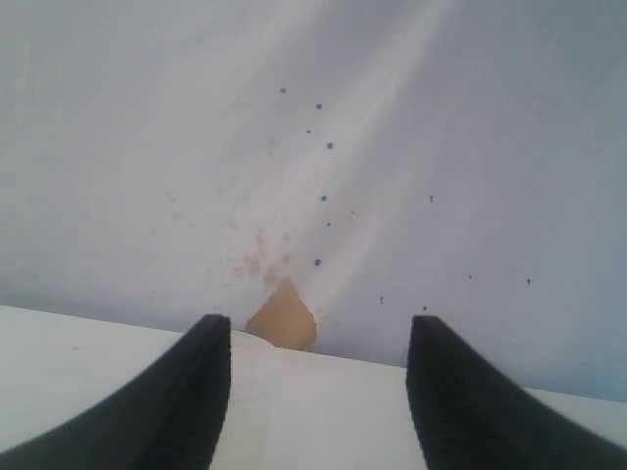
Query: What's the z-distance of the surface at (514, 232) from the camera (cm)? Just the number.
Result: 74.6
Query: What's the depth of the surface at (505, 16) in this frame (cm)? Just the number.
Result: 68.1
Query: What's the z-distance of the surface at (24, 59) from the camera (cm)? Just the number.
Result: 63.1
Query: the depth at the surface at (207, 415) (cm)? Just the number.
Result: 9.8
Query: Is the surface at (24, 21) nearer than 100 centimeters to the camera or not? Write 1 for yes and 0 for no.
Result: 1
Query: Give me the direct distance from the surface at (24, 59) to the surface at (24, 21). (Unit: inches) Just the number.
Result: 1.9
